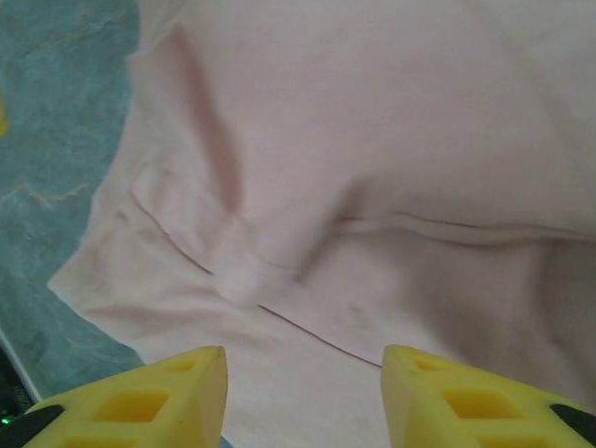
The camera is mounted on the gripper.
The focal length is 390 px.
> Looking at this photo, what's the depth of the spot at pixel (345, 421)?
15.5 cm
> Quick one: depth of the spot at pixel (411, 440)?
7.2 cm
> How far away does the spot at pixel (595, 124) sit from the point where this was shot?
11.5 cm
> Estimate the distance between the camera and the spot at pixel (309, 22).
17.4 cm
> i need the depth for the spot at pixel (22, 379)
33.1 cm
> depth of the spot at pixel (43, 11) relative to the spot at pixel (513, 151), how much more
20.1 cm
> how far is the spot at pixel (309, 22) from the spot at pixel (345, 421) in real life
17.1 cm
